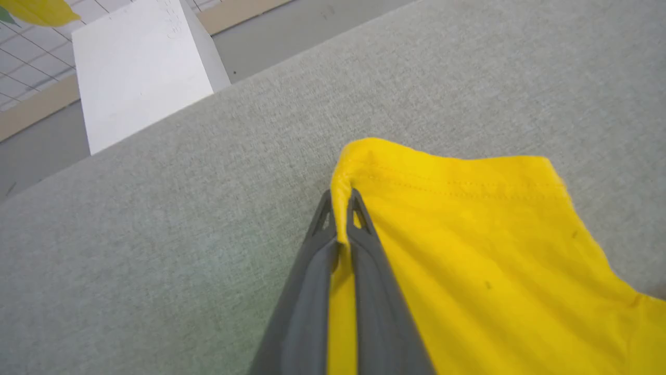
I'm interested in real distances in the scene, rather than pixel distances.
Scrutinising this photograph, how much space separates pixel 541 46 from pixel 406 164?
0.328 ft

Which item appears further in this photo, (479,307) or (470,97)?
(470,97)

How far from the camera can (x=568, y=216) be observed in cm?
10.7

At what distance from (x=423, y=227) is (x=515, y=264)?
0.042m

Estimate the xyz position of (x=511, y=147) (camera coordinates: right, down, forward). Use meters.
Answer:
(0.084, -0.014, 0.115)

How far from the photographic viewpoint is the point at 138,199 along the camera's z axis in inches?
5.02

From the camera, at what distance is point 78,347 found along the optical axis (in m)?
0.111

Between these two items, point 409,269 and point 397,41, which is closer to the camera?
point 409,269

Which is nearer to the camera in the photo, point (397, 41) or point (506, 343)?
point (506, 343)

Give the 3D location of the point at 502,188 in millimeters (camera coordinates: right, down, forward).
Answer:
(77, 5, 112)

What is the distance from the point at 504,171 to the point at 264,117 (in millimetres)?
119

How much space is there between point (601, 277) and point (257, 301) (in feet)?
0.480

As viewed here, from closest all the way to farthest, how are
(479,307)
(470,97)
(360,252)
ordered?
(360,252)
(479,307)
(470,97)

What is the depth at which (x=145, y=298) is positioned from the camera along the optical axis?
113 millimetres

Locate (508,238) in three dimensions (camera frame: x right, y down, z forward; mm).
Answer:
(79, 27, 110)

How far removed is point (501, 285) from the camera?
0.104 m

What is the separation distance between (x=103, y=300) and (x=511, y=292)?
18.4cm

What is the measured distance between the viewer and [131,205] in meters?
0.127

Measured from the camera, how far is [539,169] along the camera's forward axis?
11.0cm

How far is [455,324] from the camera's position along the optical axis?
0.325 ft

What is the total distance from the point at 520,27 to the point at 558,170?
0.082 metres

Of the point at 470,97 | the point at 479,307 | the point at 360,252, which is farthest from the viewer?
the point at 470,97

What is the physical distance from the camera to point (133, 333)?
0.110 meters
